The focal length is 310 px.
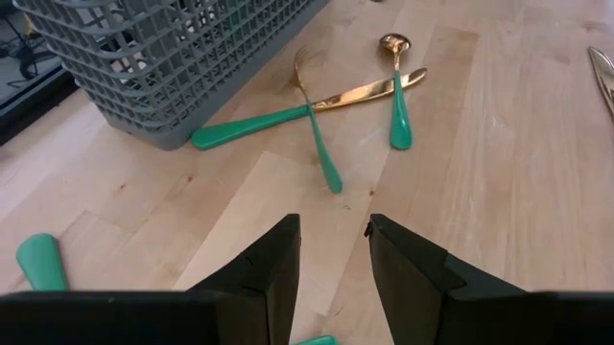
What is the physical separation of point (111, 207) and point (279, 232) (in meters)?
0.191

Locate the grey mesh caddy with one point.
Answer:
(174, 57)

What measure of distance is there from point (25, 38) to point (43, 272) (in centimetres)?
232.7

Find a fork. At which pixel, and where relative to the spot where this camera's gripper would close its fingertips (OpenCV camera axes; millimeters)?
(317, 135), offset (-4, -53, 149)

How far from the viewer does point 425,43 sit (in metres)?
0.341

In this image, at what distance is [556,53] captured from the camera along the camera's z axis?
1.081ft

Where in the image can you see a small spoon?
(398,97)

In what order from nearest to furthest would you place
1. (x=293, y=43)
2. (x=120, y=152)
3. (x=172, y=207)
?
(x=172, y=207)
(x=120, y=152)
(x=293, y=43)

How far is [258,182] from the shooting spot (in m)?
0.233

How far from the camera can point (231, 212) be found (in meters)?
0.216

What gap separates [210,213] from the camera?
0.709ft

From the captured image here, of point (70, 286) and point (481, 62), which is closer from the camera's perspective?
point (70, 286)

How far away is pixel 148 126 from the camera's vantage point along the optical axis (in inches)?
9.20

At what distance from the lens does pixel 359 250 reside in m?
0.198

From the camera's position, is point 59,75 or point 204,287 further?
point 59,75

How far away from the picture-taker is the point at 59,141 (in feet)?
0.885

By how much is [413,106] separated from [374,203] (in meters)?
0.114

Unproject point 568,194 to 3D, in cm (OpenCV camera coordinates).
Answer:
(18.9, 1.3, 22.4)

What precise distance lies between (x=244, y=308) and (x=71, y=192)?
0.848 ft

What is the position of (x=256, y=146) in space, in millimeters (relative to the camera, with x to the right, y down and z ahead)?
(-44, -25, 258)
